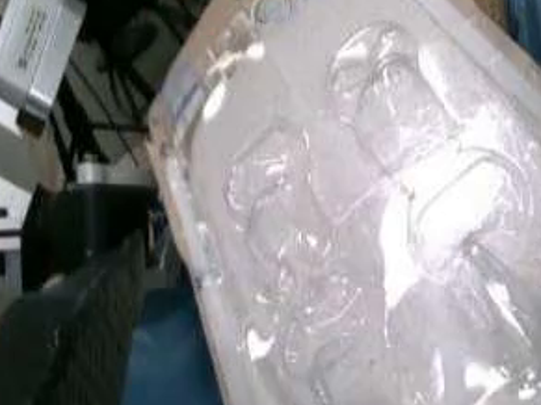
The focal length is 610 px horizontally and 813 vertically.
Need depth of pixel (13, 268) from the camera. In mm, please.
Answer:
221
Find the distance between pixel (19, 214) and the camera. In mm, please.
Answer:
221
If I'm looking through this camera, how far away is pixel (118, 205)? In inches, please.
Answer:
9.0
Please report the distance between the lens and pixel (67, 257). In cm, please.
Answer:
22.9
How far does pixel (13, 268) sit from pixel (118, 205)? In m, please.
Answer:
0.041
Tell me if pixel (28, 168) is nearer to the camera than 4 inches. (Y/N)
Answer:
N
